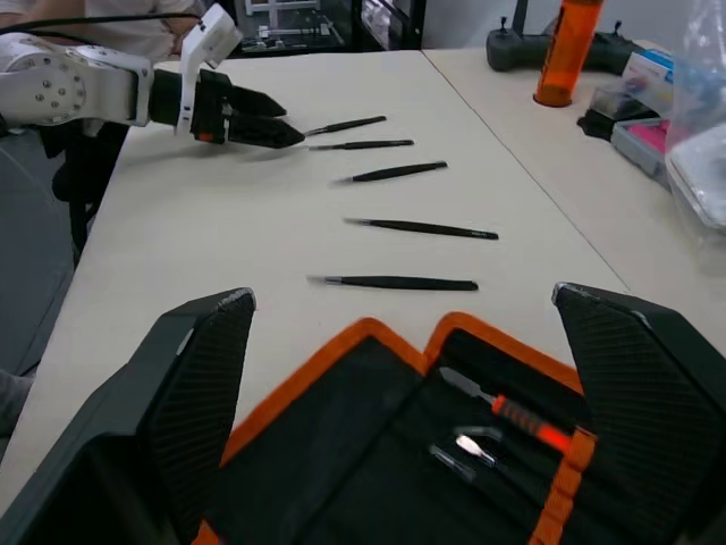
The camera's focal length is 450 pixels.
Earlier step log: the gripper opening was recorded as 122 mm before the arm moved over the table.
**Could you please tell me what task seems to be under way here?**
The robot seems to be handling a row of slim black tools, probably to move them to or from a tool pouch.

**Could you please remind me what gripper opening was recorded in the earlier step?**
The recorded gripper opening was 122 mm.

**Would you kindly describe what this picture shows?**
A pale tabletop holds five slim black tweezer-like tools in a row, with an open black pouch with orange edging in front, a second robot arm at the upper left, and an orange bottle and assorted items at the upper right.

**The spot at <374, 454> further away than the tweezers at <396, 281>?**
No

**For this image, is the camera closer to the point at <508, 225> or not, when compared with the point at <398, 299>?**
No

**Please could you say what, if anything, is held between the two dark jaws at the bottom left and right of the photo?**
Nothing appears to be held between those jaws, which are open above the table.

